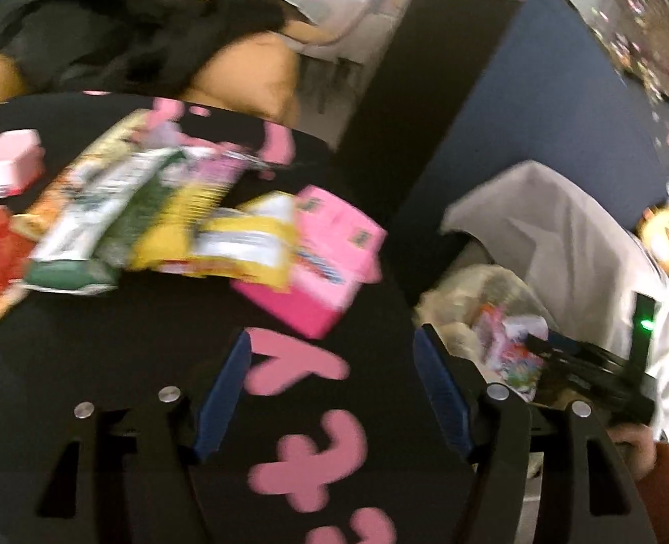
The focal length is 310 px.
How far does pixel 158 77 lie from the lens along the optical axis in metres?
0.390

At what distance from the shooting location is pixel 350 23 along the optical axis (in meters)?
1.557

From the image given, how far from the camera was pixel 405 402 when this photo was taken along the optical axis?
0.218m

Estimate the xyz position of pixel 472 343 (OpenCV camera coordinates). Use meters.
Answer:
(0.130, 0.068, 0.268)

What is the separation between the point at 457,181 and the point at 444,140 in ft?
0.268

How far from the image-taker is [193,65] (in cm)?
38.6

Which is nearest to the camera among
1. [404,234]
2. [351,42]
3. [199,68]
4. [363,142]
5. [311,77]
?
[199,68]

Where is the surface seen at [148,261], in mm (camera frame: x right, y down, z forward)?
(-115, -5, 167)

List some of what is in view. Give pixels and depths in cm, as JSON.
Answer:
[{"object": "pink carton", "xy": [328, 263], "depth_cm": 20.9}]

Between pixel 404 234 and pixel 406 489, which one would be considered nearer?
pixel 406 489

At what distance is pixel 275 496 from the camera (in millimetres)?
137

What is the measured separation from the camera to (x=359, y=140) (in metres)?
0.729

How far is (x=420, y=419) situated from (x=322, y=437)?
84mm

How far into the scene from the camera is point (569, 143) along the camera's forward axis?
1.378 feet

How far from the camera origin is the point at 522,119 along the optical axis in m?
0.383

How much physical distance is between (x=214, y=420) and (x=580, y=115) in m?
0.647

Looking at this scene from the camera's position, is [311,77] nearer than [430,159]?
No

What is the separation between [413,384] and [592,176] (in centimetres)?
63.7
